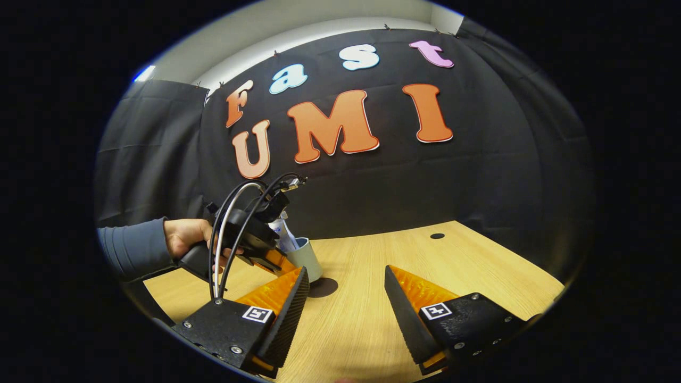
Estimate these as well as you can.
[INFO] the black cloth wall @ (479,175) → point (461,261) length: 16.0 in.
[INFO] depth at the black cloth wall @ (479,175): 19.8 in.
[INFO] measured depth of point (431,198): 23.3 in.
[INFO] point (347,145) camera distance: 25.1 in.
